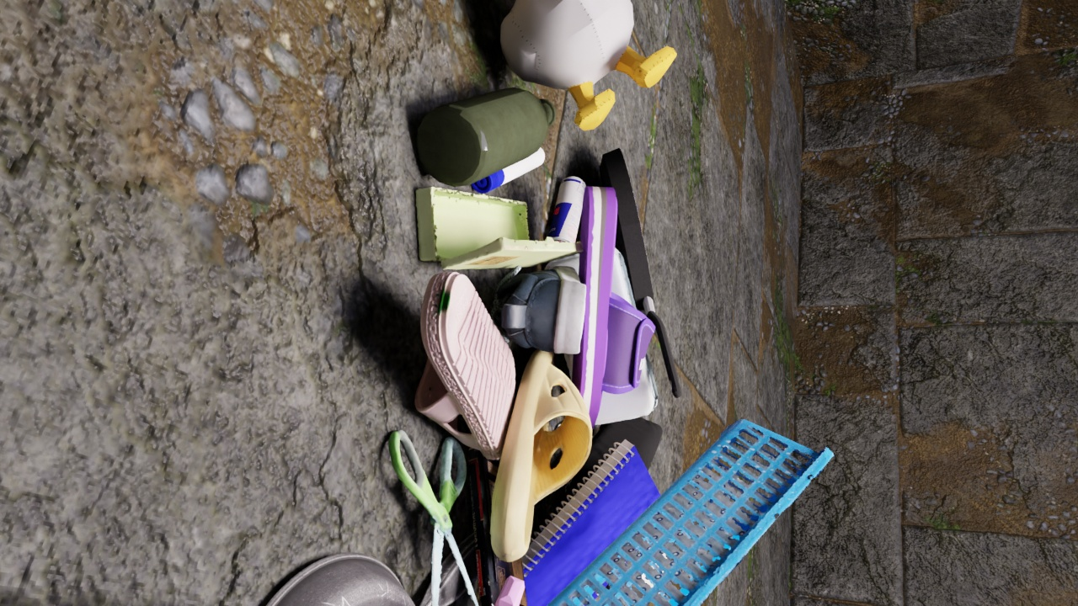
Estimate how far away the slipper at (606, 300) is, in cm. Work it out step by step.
Edges: (604, 187), (595, 425)
Actual size parallel to the image plane ≈ 25.7 cm
Size in the image = √((604 − 595)² + (425 − 187)²) = 238 px
Focal length ≈ 770 px
Distance = focal length × actual size ÷ size in the image = 770 × 25.7 ÷ 238 = 83.1 cm
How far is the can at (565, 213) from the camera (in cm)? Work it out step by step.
Edges: (573, 176), (560, 241)
Actual size parallel to the image plane ≈ 8.0 cm
Size in the image = √((573 − 560)² + (241 − 176)²) = 66 px
Distance = focal length × actual size ÷ size in the image = 770 × 8.0 ÷ 66 = 93.3 cm
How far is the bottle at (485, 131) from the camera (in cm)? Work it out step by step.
Edges: (416, 156), (554, 117)
Actual size parallel to the image plane ≈ 13.8 cm
Size in the image = √((554 − 416)² + (156 − 117)²) = 143 px
Distance = focal length × actual size ÷ size in the image = 770 × 13.8 ÷ 143 = 74.3 cm
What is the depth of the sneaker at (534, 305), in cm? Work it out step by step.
Edges: (494, 302), (585, 302)
Actual size parallel to the image plane ≈ 9.2 cm
Size in the image = 585 − 494 = 91 px
Distance = focal length × actual size ÷ size in the image = 770 × 9.2 ÷ 91 = 77.8 cm
